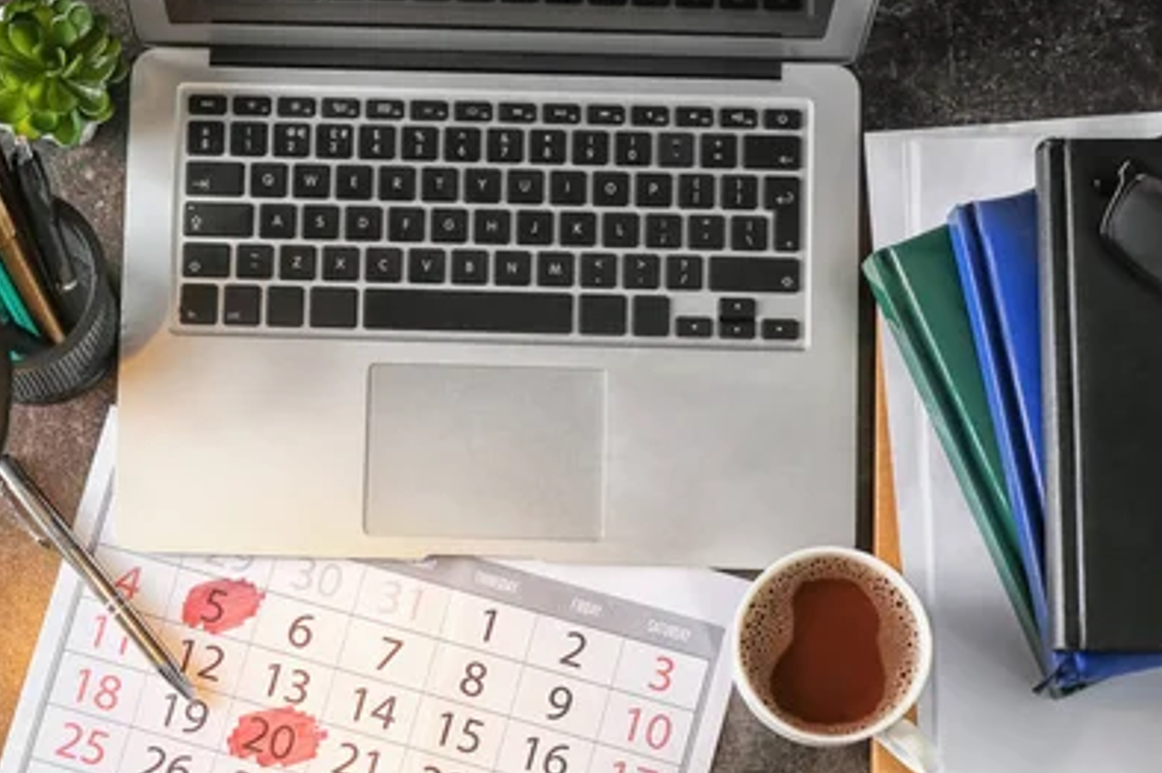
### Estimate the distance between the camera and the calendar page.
From where the picture was taken, the calendar page is about 44.5 inches away.

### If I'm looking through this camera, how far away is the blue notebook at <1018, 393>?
Seen from the camera, the blue notebook at <1018, 393> lies at a depth of 41.8 inches.

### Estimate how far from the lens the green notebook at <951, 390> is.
The camera is separated from the green notebook at <951, 390> by 43.1 inches.

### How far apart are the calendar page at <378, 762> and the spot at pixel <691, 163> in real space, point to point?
Taking depth into account, the calendar page at <378, 762> and the spot at pixel <691, 163> are 11.7 inches apart.

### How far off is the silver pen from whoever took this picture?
Looking through the camera, the silver pen is about 44.0 inches away.

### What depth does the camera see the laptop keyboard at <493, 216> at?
The laptop keyboard at <493, 216> is at a depth of 44.8 inches.

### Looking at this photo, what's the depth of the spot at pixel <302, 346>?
The range from the camera to the spot at pixel <302, 346> is 44.7 inches.

